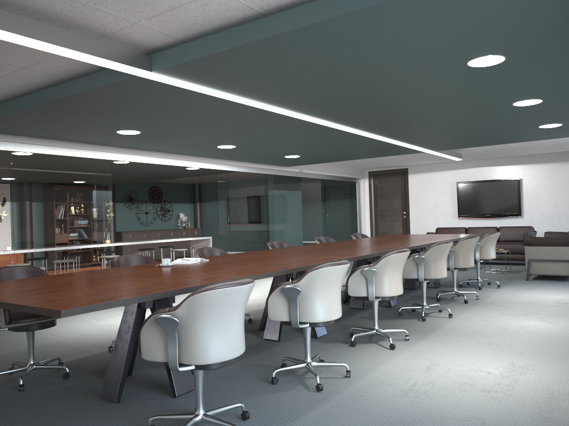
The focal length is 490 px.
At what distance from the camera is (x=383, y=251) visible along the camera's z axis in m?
4.49

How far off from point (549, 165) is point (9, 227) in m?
9.71

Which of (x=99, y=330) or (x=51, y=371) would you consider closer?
(x=51, y=371)

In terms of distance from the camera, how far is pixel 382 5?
7.63 ft

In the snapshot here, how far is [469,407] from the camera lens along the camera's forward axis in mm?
2616

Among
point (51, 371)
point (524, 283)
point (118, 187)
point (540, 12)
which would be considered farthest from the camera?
point (118, 187)

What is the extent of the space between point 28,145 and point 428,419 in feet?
16.6

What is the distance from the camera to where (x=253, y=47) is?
112 inches

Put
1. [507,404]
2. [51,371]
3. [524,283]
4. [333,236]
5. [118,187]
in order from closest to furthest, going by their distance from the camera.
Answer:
[507,404] < [51,371] < [524,283] < [333,236] < [118,187]

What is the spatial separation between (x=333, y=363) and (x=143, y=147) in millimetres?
4347

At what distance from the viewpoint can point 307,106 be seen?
439cm

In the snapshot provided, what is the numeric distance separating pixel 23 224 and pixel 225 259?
2.76 metres

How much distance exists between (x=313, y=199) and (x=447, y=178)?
10.5 feet

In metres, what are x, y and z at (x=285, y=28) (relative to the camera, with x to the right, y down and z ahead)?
(0.00, -0.99, 2.62)

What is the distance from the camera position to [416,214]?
1170 centimetres

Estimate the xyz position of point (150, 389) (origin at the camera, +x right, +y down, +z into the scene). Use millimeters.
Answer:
(-834, 1101, 3075)

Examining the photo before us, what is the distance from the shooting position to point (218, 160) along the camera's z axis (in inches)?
315

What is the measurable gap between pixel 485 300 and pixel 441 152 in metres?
3.19

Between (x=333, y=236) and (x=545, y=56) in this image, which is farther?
(x=333, y=236)

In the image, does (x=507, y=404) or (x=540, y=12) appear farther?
(x=507, y=404)

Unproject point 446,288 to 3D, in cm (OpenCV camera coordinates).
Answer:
(224, 104, 680)

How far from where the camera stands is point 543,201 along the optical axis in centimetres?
1014

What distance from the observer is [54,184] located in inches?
229
